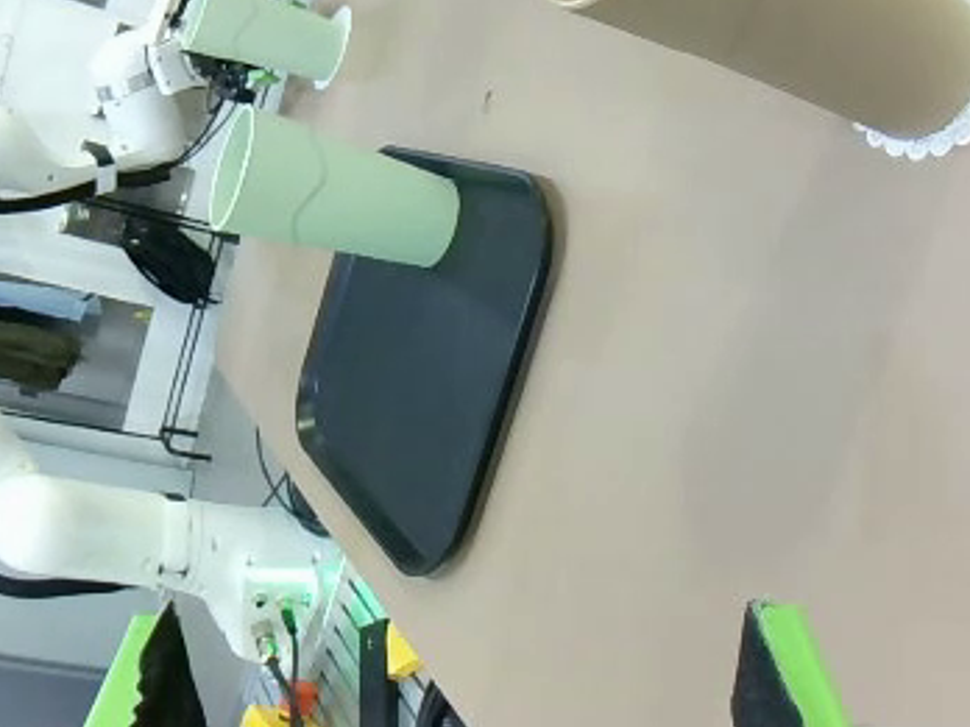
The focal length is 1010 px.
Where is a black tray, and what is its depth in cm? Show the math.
Location: (419, 352)
Edge pixels: (365, 525), (474, 162)
Size in pixels = √((474 - 365)² + (525 - 162)²) = 379 px
Real size ≈ 26.5 cm
Distance = focal length × real size / size in pixels = 1010 × 26.5 / 379 = 70.6 cm
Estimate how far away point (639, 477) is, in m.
0.472
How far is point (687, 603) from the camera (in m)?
0.425
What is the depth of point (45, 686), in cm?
468.1
